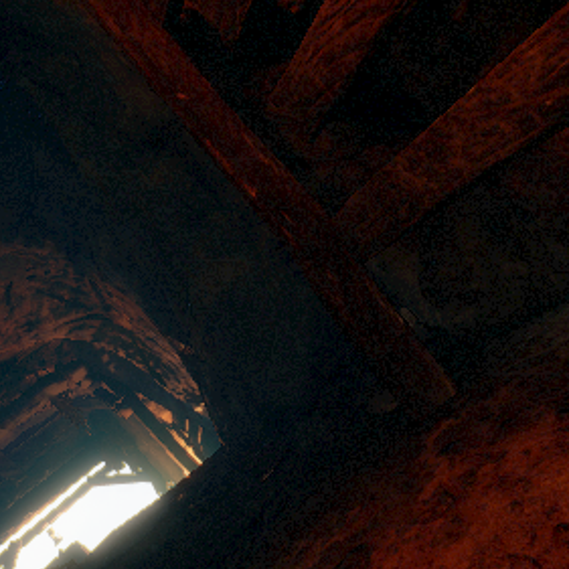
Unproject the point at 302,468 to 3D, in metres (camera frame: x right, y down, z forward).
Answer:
(0.13, 1.08, 3.90)

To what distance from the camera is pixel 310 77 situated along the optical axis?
7.66ft

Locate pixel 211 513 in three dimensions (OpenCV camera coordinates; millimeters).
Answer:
(-482, 1591, 4721)

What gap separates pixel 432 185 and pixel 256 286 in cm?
343

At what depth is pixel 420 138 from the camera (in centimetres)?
206

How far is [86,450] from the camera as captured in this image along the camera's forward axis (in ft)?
50.4

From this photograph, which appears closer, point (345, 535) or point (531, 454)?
point (531, 454)

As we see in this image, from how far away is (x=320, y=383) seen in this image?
486cm

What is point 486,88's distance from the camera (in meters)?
1.72

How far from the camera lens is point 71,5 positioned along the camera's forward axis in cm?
398

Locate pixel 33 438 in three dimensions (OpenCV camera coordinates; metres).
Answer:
(-4.59, 2.83, 12.88)

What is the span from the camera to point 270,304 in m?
5.47

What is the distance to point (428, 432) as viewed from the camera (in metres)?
2.55

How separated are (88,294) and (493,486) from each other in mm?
8638

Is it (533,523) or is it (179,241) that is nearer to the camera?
(533,523)

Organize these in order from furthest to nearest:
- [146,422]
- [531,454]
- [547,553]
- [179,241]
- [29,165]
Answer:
[146,422], [29,165], [179,241], [531,454], [547,553]

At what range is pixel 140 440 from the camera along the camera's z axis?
13365 mm

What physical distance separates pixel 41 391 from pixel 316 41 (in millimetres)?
9740

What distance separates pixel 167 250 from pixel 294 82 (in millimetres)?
3834

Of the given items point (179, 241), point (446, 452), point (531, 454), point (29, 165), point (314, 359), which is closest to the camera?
point (531, 454)

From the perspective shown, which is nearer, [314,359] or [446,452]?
[446,452]

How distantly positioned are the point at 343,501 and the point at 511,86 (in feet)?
5.51

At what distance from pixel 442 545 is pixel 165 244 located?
4.64m
